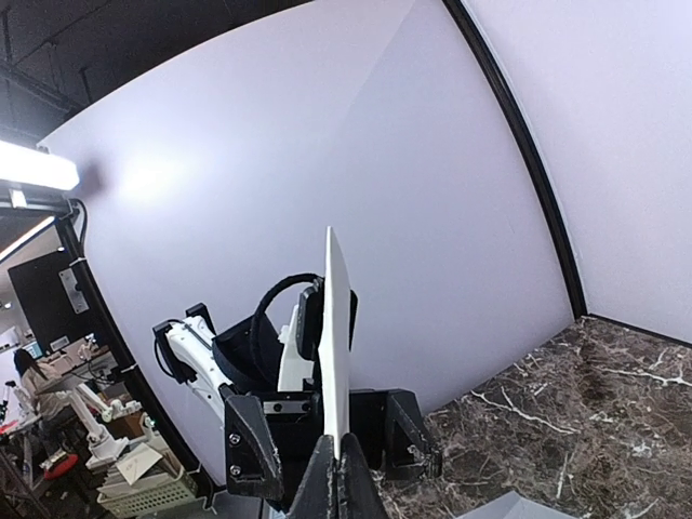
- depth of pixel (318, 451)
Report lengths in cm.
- around 8.2 centimetres
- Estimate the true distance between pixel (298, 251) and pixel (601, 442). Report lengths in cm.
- around 64.1 centimetres
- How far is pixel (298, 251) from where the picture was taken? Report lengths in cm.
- around 72.7 centimetres
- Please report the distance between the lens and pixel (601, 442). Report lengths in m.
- around 0.415 metres
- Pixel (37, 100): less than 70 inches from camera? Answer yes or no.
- no
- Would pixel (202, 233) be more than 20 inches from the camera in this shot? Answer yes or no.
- yes
